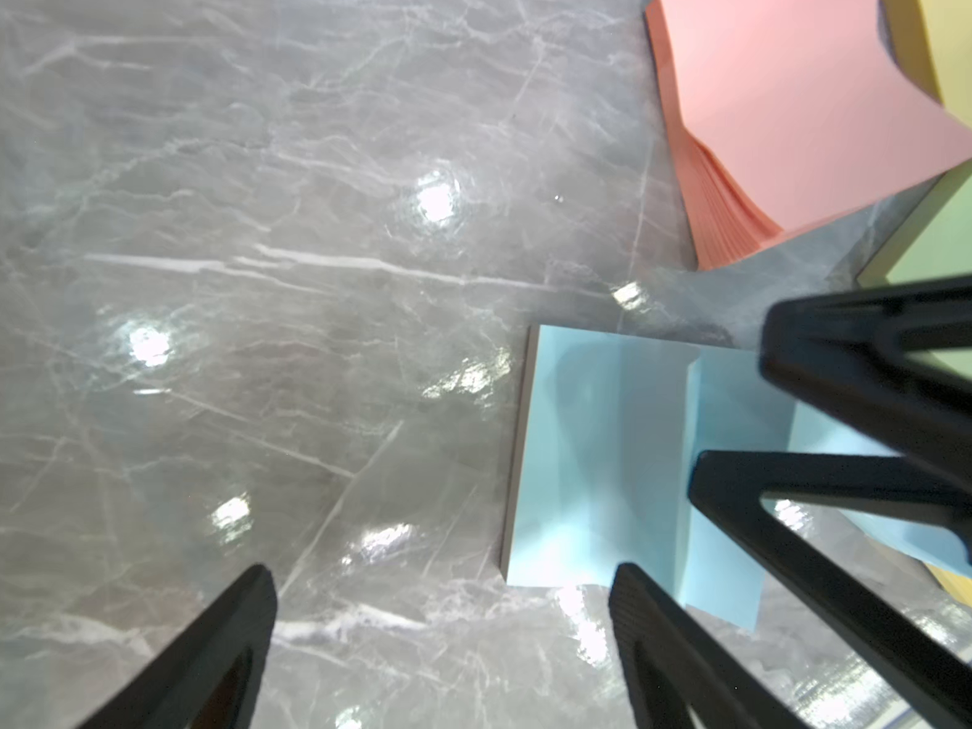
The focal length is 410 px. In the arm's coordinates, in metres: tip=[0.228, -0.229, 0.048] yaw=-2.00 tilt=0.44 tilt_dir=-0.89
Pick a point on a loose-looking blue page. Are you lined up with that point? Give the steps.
Loose-looking blue page: pixel (725, 567)
Where the gripper would land: (423, 516)
Error right in the picture: about 0.089 m
Error up in the picture: about -0.013 m
Picture right, in the arm's axes = (cos(yaw), sin(yaw)) = (cos(-2.00), sin(-2.00)) = (-0.416, -0.909)
Picture up, in the arm's axes = (-sin(yaw), cos(yaw)) = (0.909, -0.416)
Move = error right * picture right + error up * picture up = 0.089 * (-0.416, -0.909) + (-0.013) * (0.909, -0.416) = (-0.049, -0.075) m
New position = tip + move = (0.228, -0.229) + (-0.049, -0.075) = (0.179, -0.304) m
Distance to move = sqrt((-0.049)^2 + (-0.075)^2) = 0.090 m
Lined up (within 0.02 m)? 0.090 >= 0.02, so no
